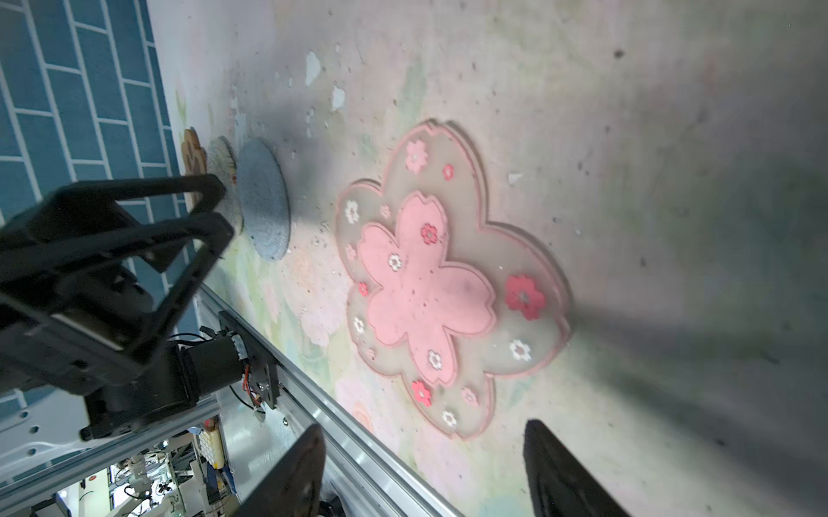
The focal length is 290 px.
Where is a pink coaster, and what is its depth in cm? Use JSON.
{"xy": [458, 300], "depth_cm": 14.5}
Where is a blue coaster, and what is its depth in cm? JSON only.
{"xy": [263, 194], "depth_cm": 27.0}
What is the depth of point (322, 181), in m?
0.209
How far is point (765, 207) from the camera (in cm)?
7.4
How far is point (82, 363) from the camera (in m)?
0.127
